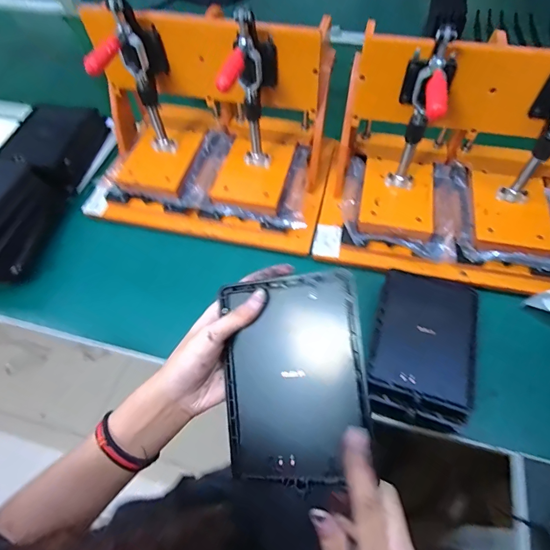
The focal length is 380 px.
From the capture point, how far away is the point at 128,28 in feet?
1.506

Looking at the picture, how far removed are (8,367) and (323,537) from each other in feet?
4.658

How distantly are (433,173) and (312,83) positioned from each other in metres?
0.232

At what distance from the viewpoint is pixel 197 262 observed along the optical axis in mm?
722

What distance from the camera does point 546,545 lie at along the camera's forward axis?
14.73 inches

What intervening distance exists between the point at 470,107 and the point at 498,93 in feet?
0.110

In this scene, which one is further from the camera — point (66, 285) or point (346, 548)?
point (66, 285)

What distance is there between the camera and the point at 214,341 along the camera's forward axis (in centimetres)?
30.8

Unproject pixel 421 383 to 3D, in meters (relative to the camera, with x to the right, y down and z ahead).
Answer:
(0.166, 0.122, 0.429)

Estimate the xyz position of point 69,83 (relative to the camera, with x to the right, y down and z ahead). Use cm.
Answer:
(-58.6, -54.8, 106.1)

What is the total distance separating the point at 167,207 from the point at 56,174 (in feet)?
0.675

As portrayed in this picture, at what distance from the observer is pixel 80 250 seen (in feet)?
2.096

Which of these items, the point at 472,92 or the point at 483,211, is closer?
the point at 472,92

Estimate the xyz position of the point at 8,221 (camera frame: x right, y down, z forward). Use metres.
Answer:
(-0.388, -0.080, 0.553)

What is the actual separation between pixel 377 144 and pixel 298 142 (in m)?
0.131

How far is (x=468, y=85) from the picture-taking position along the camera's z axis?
1.487 ft

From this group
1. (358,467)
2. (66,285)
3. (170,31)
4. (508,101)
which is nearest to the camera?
(358,467)

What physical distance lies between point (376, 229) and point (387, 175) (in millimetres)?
96

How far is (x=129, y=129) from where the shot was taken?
643 millimetres

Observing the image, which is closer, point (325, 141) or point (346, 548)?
point (346, 548)

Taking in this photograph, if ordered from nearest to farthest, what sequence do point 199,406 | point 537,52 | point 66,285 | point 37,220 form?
point 199,406
point 537,52
point 37,220
point 66,285

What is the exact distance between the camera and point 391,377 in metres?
0.435

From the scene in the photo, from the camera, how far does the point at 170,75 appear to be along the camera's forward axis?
0.550 m
